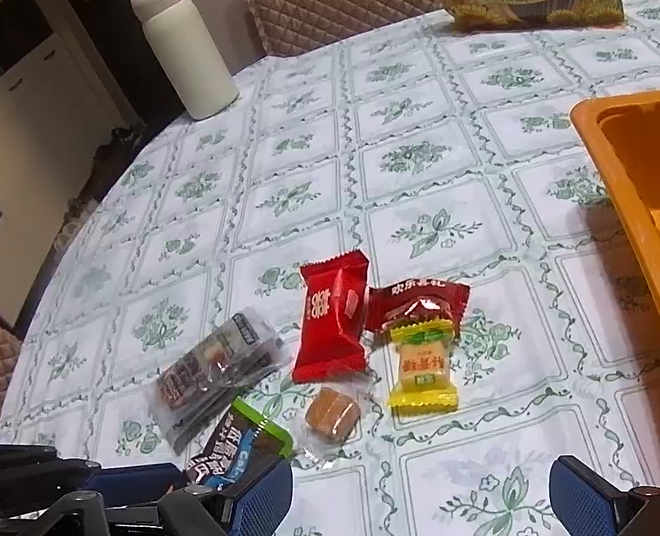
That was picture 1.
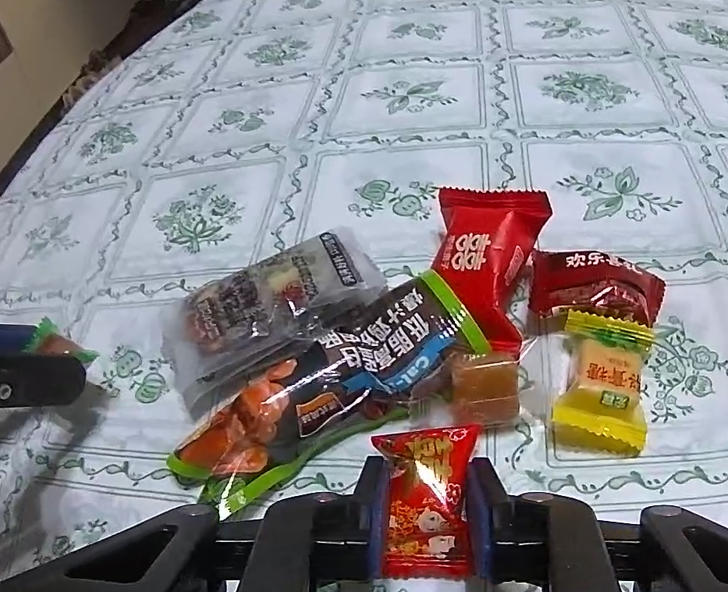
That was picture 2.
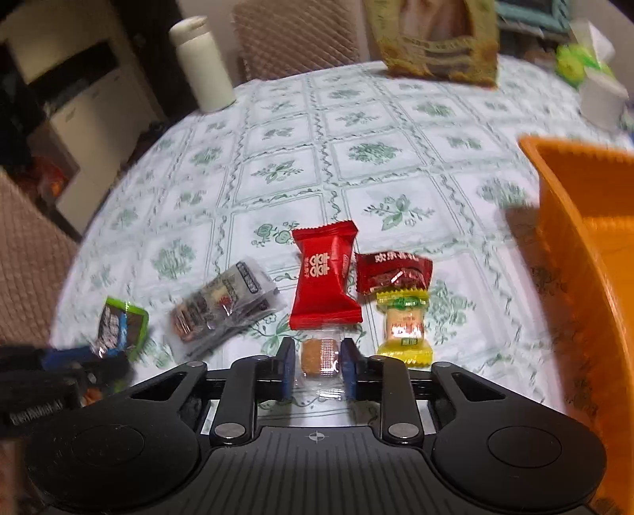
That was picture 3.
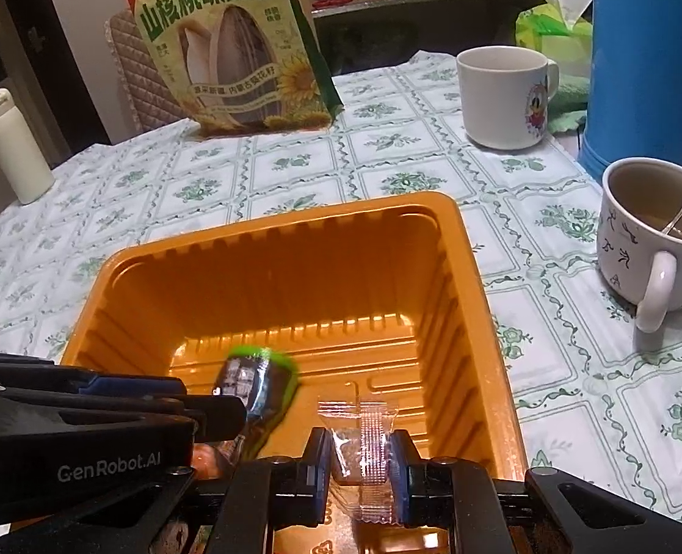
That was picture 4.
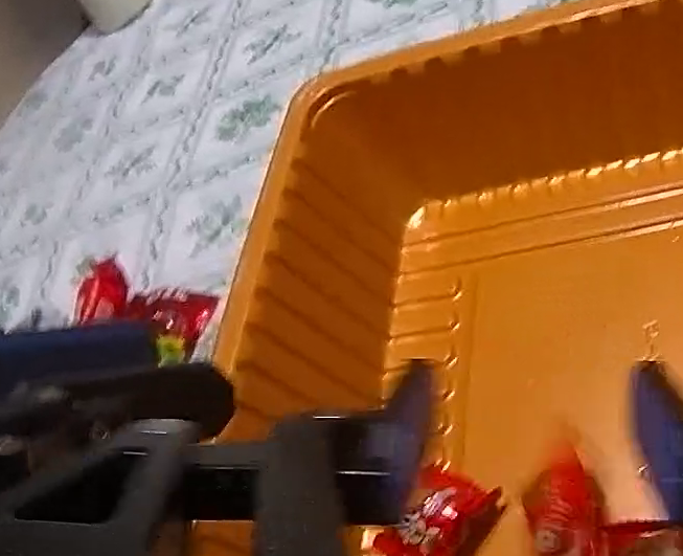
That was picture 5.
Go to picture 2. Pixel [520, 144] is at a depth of 27.0 centimeters.
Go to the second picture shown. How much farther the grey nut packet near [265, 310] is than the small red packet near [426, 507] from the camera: 7.4 centimeters.
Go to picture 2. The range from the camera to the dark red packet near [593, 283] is 19.3 centimeters.
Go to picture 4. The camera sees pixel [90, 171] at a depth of 58.1 centimeters.
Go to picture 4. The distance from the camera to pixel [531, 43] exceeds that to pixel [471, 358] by 32.6 centimeters.
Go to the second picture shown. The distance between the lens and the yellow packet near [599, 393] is 16.9 centimeters.
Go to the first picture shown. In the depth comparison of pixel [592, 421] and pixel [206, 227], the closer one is pixel [592, 421].
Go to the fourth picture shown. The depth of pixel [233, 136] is 52.9 centimeters.
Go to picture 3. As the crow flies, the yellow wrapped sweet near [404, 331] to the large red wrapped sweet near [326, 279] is 5.4 centimeters.
